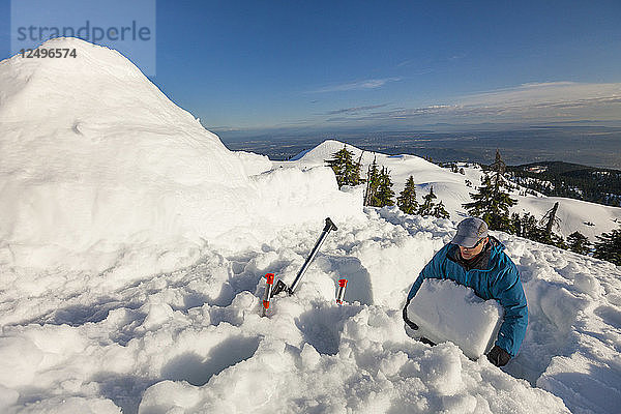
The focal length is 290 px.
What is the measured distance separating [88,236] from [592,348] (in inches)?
290

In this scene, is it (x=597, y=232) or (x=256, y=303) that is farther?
(x=597, y=232)

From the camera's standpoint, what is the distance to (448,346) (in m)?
2.86

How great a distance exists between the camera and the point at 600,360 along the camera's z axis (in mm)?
3746

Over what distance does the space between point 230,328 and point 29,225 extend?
348 cm

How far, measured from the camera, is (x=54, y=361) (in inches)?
99.5

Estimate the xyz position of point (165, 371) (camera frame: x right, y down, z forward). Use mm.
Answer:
(-1326, 1496, 2648)

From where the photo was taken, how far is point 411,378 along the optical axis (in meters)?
2.60

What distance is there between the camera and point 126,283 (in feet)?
13.7

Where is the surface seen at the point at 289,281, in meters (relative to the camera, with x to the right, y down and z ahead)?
(-0.33, 1.14, 4.47)

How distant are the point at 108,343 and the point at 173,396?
119 centimetres

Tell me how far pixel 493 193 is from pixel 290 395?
32232mm

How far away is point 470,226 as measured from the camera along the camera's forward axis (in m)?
3.77

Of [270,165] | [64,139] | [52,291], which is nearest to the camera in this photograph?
[52,291]

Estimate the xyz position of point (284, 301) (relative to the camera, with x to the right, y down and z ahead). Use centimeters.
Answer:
(-33, 119, 364)

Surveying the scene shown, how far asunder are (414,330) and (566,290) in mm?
3348

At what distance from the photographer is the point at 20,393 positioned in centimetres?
219

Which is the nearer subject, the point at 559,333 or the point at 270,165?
the point at 559,333

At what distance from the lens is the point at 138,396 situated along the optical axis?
2.38m

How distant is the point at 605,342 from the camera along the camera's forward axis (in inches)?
164

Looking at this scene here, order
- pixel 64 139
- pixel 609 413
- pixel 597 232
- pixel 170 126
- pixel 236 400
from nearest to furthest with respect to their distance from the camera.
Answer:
pixel 236 400 → pixel 609 413 → pixel 64 139 → pixel 170 126 → pixel 597 232

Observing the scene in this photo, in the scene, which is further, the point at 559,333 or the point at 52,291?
the point at 559,333

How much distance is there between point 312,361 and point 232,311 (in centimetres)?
123
